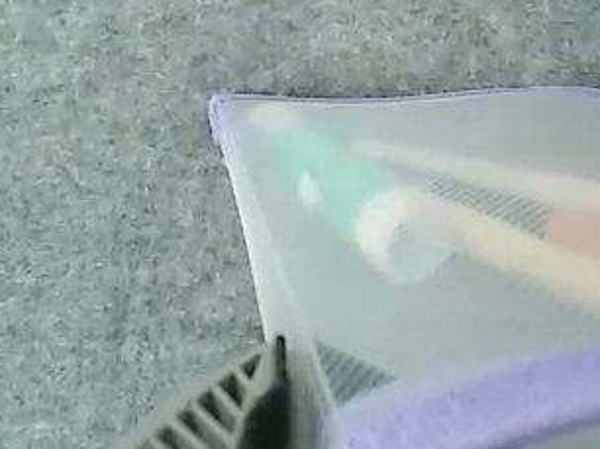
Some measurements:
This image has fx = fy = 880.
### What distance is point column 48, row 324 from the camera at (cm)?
Point column 48, row 324 appears at a camera distance of 28.3 centimetres.

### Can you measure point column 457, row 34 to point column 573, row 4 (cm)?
A straight line from point column 457, row 34 to point column 573, row 4 would be 4.2 centimetres long.

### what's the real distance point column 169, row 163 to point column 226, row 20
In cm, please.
The 3D distance between point column 169, row 163 and point column 226, row 20 comes to 5.2 centimetres.

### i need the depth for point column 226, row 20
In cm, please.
Looking through the camera, point column 226, row 20 is about 29.9 centimetres away.

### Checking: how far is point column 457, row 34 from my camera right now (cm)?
The camera sees point column 457, row 34 at a depth of 29.7 centimetres.

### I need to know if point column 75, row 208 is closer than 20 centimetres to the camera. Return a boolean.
false

